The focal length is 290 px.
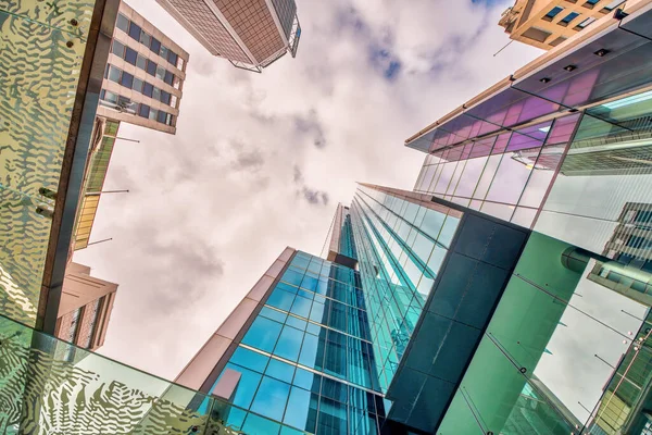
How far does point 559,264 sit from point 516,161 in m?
5.04

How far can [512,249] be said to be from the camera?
9.87 m

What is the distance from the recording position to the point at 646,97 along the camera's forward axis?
7238 mm

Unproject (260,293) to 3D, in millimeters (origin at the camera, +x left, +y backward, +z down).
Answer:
(4299, -18672, 4938)

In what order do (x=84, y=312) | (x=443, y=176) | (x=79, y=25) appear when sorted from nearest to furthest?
1. (x=79, y=25)
2. (x=443, y=176)
3. (x=84, y=312)

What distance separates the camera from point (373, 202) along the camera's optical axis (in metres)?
42.8

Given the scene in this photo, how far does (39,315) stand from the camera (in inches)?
247

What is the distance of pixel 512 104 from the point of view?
11.5 m

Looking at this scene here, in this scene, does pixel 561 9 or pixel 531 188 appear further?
pixel 561 9

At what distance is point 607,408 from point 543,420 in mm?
2156

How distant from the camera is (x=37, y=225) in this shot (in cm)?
607

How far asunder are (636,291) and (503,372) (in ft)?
16.4

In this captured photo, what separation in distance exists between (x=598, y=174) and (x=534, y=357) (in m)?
5.52

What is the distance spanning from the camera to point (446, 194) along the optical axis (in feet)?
59.3

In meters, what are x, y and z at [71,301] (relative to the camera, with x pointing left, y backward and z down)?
(18.67, -20.92, 6.17)

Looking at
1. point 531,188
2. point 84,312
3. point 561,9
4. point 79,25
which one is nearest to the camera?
point 79,25

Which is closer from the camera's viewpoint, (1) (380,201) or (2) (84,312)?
(2) (84,312)

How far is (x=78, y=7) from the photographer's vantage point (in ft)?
17.9

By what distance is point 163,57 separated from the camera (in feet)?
126

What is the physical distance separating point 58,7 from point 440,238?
1214 centimetres

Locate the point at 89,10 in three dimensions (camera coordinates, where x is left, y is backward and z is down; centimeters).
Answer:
(446, -539, -391)

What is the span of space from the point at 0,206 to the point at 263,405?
34.4ft

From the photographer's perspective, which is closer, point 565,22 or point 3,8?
point 3,8
